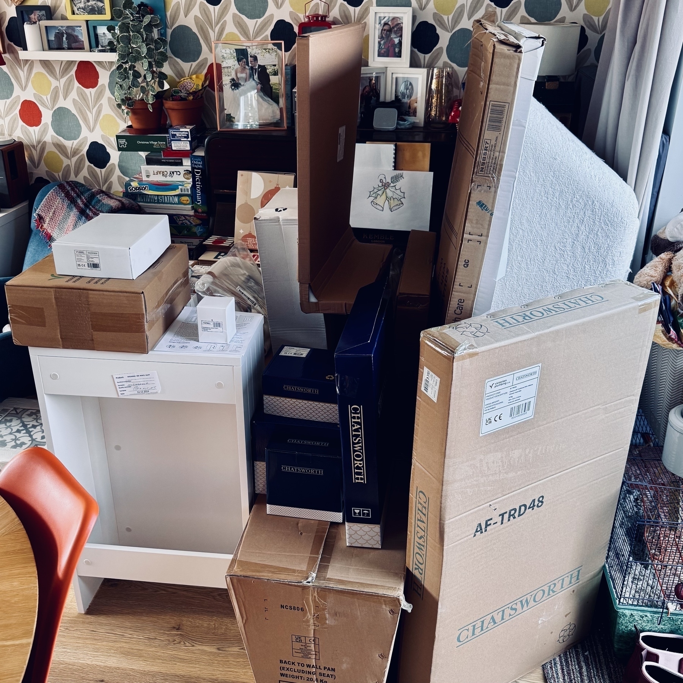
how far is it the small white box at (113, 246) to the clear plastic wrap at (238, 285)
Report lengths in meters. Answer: 0.57 m
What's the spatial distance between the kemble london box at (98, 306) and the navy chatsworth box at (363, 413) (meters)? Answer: 0.65 m
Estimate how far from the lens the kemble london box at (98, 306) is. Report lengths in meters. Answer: 2.28 m
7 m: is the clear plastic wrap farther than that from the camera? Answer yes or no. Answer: No
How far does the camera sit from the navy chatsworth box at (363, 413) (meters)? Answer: 2.17 m
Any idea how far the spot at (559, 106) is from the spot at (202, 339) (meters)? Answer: 1.88 m
